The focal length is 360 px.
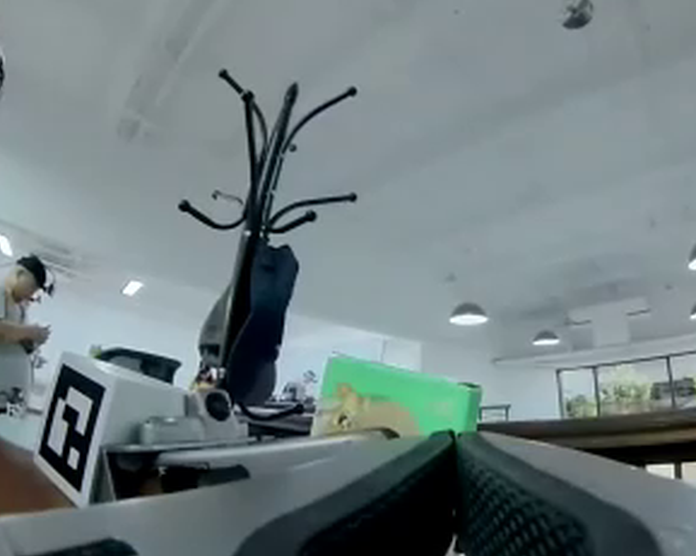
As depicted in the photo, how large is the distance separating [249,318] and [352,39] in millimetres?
2854

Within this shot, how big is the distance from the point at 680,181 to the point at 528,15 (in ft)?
9.738

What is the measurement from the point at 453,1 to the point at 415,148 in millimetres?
1634

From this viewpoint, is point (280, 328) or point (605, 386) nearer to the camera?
point (280, 328)

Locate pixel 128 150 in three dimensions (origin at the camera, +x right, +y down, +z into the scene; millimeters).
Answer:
(-2637, -1422, 4068)

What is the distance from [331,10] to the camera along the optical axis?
2.456 metres

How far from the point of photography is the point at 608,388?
5.751 meters

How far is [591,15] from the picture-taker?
55.15 inches

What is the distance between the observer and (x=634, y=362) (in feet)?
18.326

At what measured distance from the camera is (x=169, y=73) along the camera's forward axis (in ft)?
9.838

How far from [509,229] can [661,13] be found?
326.8 centimetres

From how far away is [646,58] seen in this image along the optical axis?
6.782ft

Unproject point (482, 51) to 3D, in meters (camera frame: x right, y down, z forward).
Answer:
(1.020, -1.872, 2.508)

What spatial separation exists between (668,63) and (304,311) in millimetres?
6858

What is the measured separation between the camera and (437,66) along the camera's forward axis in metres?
2.745

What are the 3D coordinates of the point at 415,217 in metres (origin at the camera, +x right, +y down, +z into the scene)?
(0.879, -0.803, 4.755)

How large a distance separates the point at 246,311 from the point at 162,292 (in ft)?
23.927

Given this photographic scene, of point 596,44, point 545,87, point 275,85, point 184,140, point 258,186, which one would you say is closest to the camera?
point 258,186

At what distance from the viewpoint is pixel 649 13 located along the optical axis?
1.727 meters

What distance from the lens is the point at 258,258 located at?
2.291 ft

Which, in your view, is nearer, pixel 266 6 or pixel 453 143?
pixel 266 6

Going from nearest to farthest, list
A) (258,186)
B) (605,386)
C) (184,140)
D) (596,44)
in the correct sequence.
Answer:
(258,186) → (596,44) → (184,140) → (605,386)
